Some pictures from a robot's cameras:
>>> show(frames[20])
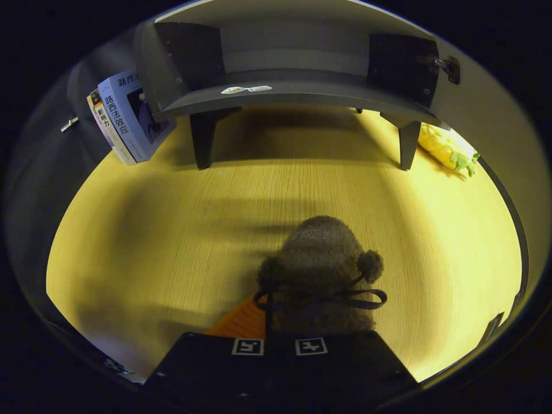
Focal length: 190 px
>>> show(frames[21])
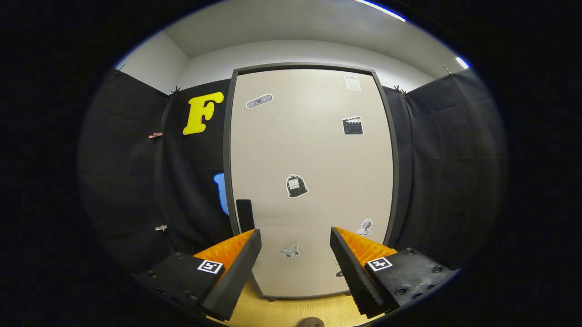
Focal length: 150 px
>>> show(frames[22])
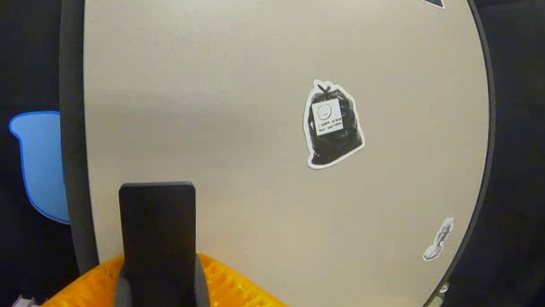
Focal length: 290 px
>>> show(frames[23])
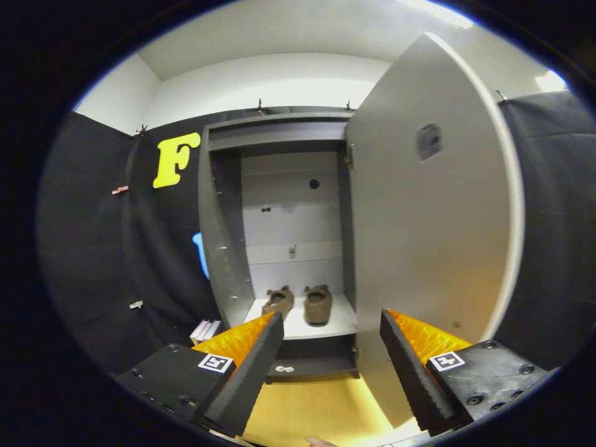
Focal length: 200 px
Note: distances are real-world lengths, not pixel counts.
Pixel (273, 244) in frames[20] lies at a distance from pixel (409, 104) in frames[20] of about 10.8 in.
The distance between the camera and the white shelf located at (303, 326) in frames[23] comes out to 19.6 in.
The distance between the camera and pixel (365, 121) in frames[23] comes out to 12.9 in.
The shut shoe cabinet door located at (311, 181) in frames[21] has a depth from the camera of 11.1 in.
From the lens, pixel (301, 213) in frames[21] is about 11.1 in away.
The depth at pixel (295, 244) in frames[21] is 11.2 in.
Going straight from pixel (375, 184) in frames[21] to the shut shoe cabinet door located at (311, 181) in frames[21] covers 5.5 in.
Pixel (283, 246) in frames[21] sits 11.1 in from the camera.
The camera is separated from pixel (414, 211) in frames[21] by 27.0 in.
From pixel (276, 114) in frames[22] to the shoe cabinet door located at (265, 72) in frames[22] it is 1.0 in.
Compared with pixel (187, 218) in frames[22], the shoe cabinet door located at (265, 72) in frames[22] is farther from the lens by 1.5 in.
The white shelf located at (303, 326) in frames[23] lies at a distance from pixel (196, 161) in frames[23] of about 34.9 in.
